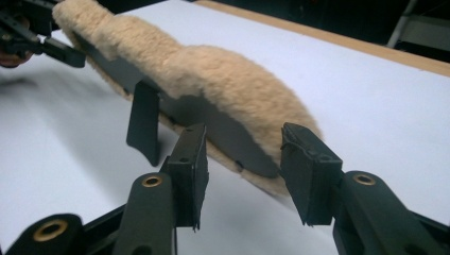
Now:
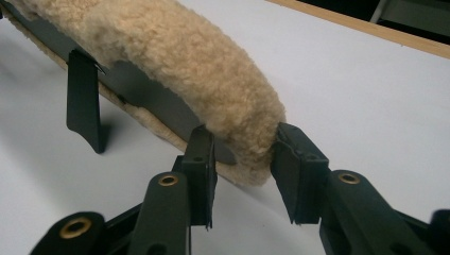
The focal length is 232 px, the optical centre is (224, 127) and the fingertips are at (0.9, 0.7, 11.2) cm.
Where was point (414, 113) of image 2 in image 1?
[436, 133]
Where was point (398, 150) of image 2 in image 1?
[422, 167]
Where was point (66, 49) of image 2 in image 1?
[133, 81]
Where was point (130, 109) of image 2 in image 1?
[178, 129]
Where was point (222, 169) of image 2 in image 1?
[263, 182]
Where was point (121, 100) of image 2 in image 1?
[171, 121]
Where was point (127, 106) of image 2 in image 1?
[176, 126]
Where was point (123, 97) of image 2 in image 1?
[173, 118]
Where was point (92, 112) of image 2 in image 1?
[152, 132]
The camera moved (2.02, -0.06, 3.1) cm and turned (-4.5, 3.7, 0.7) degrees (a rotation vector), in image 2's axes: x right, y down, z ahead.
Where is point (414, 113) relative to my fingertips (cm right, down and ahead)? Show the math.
Match in image 1: (436, 133)
Lens distortion: small
Without the rotation = (436, 133) rotated by (4.5, -3.7, -0.7) degrees = (410, 113)
Parallax in x = 410 - 414 = -4 px, too small to triangulate
Estimated depth: about 23.8 cm
Right of the camera: about 19.7 cm
Down from the camera: about -1.5 cm
From the fingertips = (right, down, depth) - fingertips = (19.7, -1.5, 23.8) - (0.9, 0.7, 11.2) = (18.8, -2.2, 12.6) cm
Would closing now pinch that exact spot? no
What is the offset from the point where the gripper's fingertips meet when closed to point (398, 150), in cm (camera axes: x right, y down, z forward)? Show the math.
Match in image 1: (422, 167)
Lens distortion: small
Without the rotation = (422, 167) rotated by (4.5, -3.7, -0.7) degrees = (396, 145)
Parallax in y = 145 - 150 = -5 px, too small to triangulate
Estimated depth: about 20.4 cm
Right of the camera: about 15.5 cm
Down from the camera: about 2.1 cm
From the fingertips = (right, down, depth) - fingertips = (15.5, 2.1, 20.4) - (0.9, 0.7, 11.2) = (14.6, 1.4, 9.2) cm
Would closing now pinch that exact spot? no
